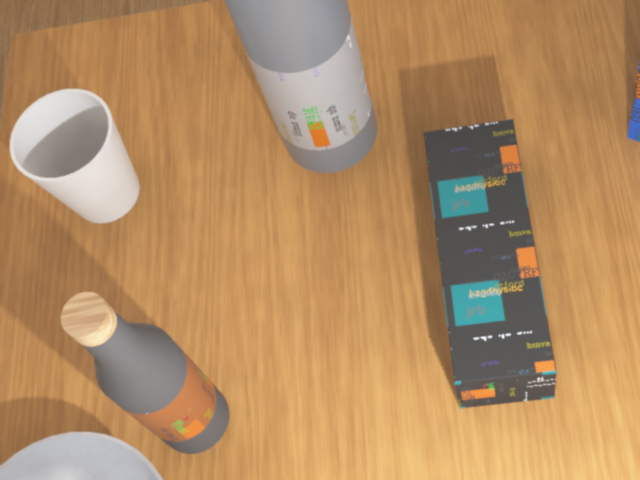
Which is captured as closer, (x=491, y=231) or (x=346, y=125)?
(x=491, y=231)

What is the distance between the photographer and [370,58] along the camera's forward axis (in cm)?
94.6

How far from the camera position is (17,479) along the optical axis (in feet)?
2.573

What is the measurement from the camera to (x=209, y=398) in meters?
0.764

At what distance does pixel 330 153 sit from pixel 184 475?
0.977 ft

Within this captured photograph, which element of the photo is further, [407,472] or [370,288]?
[370,288]

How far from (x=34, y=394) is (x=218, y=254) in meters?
0.198

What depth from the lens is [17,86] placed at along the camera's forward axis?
1013 mm

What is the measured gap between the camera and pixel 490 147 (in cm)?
80.4

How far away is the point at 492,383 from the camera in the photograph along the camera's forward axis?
731 mm

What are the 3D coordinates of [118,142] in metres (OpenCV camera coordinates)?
(-0.173, -0.084, 0.856)

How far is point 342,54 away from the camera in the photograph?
0.772m

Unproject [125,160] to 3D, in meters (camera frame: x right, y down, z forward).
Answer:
(-0.172, -0.070, 0.880)

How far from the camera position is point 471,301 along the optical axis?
29.50 inches

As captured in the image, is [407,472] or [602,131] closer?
[407,472]

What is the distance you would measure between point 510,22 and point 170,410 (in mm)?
486

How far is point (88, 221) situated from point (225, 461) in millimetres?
270

